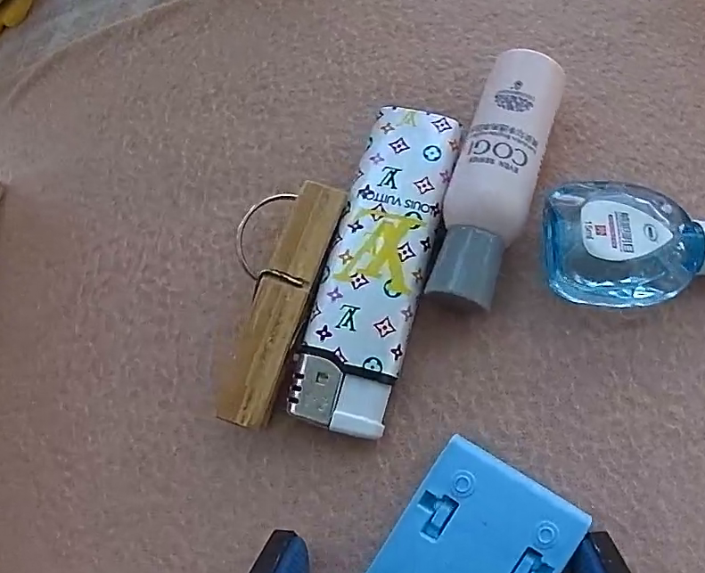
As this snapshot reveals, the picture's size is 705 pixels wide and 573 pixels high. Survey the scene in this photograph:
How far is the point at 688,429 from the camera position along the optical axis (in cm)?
10.9

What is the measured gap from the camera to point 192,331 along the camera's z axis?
0.144 meters

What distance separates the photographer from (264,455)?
0.128 metres

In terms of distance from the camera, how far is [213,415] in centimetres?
13.5

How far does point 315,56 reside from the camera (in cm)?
17.0

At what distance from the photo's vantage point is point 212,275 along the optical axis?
0.149 metres

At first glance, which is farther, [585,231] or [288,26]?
[288,26]

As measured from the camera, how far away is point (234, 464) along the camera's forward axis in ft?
0.424

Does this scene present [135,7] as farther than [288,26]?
Yes

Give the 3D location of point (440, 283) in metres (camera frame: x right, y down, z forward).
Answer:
(0.019, -0.001, 0.120)

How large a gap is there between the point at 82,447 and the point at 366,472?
0.277ft

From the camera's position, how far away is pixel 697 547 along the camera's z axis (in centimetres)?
9.8

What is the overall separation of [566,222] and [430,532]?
0.074 meters

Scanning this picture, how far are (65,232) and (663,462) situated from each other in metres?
0.189

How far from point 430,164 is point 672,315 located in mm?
70

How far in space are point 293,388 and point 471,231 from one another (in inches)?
2.10

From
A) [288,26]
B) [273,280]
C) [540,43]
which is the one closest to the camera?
[273,280]

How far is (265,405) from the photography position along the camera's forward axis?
4.79 inches

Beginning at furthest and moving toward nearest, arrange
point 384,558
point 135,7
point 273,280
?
point 135,7 → point 273,280 → point 384,558

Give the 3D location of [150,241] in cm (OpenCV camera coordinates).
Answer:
(-6.1, -1.5, 15.8)

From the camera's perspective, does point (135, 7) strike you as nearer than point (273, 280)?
No

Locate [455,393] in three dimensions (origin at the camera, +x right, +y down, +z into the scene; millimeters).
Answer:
(24, 25, 124)
